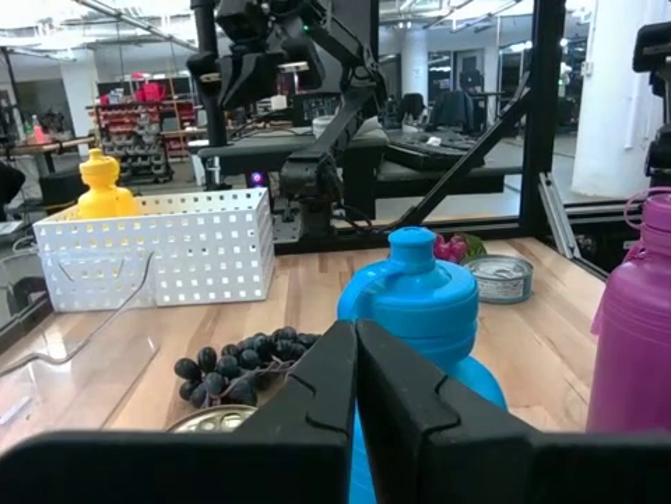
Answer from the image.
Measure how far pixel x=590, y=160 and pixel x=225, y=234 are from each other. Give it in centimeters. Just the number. 403.1
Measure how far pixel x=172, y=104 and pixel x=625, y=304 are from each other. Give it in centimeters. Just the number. 487.8
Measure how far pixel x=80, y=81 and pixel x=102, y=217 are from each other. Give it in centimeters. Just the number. 479.8
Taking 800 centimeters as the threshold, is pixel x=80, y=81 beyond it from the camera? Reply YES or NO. NO
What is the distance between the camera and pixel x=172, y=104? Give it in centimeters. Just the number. 451.9
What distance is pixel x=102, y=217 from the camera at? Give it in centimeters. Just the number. 60.3
